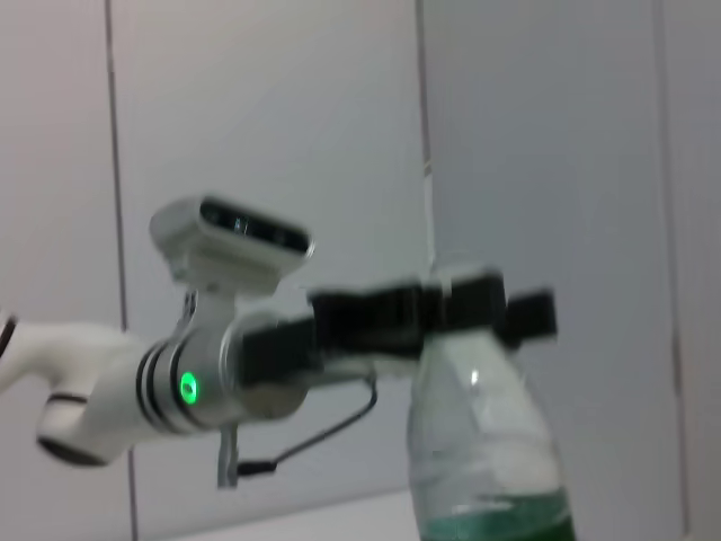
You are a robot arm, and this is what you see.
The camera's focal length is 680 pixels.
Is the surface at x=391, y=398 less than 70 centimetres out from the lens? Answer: no
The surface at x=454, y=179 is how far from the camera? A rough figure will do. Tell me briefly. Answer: Somewhere near 88 centimetres.
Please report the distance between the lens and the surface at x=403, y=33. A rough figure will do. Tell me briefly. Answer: 93 centimetres, roughly.
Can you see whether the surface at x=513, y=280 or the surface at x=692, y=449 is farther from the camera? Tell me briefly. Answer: The surface at x=513, y=280 sits farther back.
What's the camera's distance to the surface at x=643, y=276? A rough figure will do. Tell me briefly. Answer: It's roughly 60 centimetres from the lens.
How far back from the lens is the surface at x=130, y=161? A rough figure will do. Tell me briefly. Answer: The surface at x=130, y=161 sits about 78 centimetres away.
